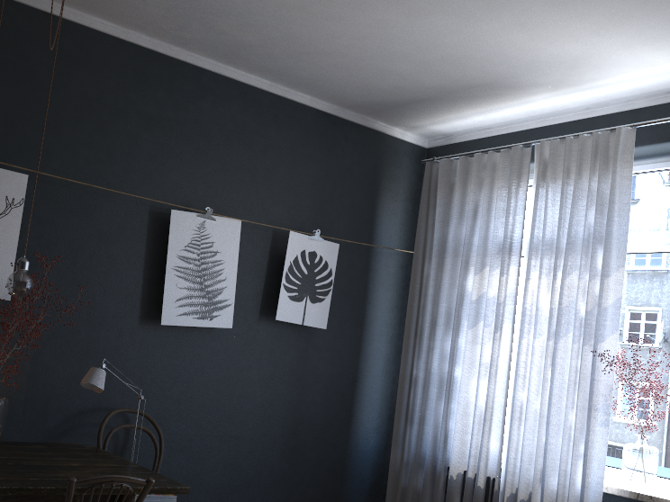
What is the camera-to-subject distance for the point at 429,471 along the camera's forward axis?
16.7 ft

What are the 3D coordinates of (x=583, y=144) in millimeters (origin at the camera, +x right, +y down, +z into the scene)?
(1411, -604, 4606)

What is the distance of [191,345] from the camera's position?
4691 mm

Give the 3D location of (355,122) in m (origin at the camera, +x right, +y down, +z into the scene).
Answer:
(0.14, -0.87, 5.52)

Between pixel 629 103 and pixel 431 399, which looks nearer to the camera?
pixel 629 103

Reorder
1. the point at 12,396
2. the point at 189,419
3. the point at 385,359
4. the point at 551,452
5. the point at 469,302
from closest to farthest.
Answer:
the point at 12,396, the point at 551,452, the point at 189,419, the point at 469,302, the point at 385,359

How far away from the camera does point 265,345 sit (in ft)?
16.4

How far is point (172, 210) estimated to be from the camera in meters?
4.54

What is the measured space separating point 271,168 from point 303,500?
85.2 inches

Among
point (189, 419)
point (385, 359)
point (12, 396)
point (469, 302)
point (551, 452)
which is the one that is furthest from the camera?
point (385, 359)

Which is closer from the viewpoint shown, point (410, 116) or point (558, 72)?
point (558, 72)

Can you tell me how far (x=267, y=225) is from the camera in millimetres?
4921

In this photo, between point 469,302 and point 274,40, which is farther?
point 469,302

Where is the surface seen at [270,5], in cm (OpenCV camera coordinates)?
(-32, -120, 397)

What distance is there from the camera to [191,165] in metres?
4.73

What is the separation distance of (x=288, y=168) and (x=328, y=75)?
673 millimetres

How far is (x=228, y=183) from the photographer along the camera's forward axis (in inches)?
192

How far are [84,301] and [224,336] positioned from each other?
2.96 feet

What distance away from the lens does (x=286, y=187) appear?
16.9ft

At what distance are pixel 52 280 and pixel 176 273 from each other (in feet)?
2.23

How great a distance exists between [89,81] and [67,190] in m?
0.61

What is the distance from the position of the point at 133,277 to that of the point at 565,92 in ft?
8.76

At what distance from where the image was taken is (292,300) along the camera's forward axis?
501 centimetres
